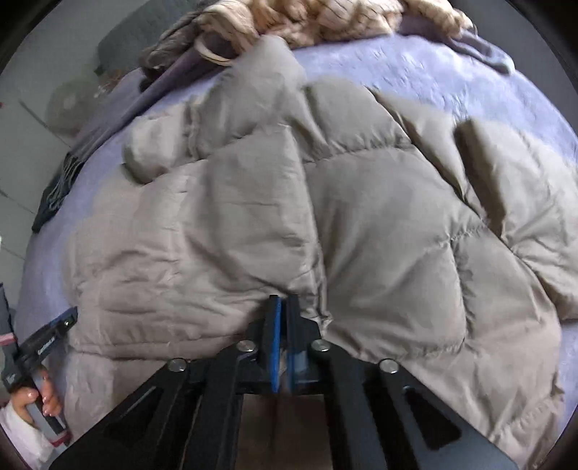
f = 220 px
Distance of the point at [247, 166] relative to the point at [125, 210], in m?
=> 0.128 metres.
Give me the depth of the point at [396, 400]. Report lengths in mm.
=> 47 millimetres.
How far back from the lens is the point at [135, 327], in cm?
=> 11.6 centimetres.
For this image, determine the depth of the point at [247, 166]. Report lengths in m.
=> 0.136 metres.
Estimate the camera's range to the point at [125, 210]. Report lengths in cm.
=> 16.5 centimetres.
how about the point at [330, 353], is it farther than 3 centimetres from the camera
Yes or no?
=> Yes.
